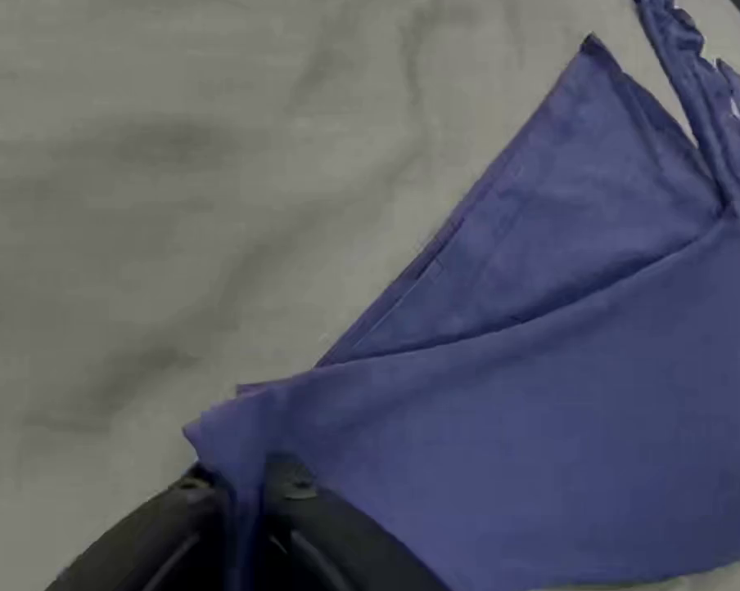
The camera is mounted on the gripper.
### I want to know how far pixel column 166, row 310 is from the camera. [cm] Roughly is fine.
The distance from the camera to pixel column 166, row 310 is 15cm.

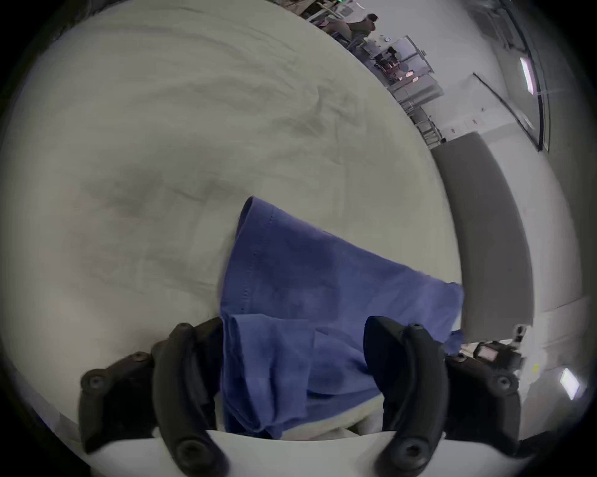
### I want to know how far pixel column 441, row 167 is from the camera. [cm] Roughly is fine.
The distance from the camera to pixel column 441, row 167 is 99cm.

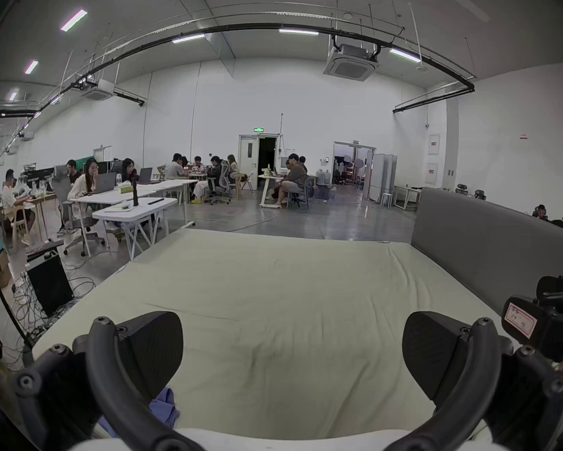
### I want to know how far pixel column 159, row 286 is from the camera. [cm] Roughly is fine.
The distance from the camera to pixel column 159, row 286 is 77cm.

